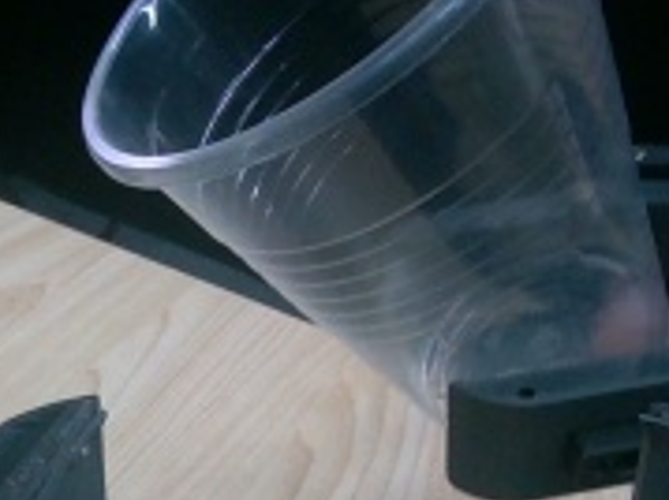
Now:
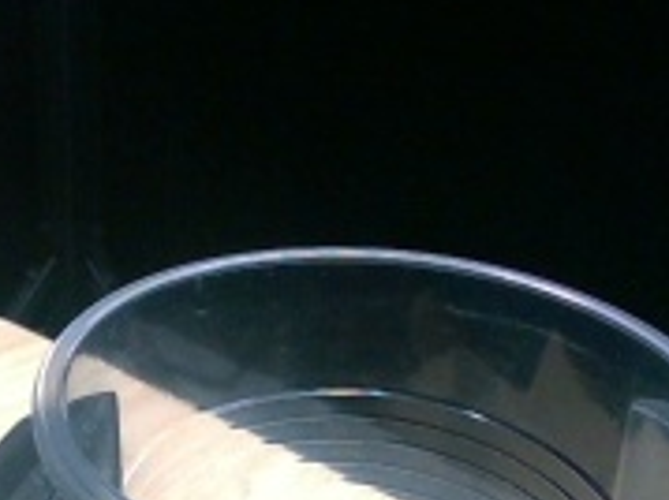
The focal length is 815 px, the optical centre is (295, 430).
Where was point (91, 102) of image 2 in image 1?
out of view
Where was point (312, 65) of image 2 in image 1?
out of view
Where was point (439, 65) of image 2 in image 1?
out of view
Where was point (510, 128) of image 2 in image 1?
out of view
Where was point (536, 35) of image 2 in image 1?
out of view
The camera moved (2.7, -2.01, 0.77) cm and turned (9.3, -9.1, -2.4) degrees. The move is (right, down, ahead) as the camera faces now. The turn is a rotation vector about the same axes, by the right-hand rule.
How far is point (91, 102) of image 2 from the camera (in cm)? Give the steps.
In image 1: out of view, so can't triangulate
Estimated depth ≈ 127.3 cm
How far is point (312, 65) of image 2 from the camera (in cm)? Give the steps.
In image 1: out of view, so can't triangulate
Estimated depth ≈ 100.7 cm
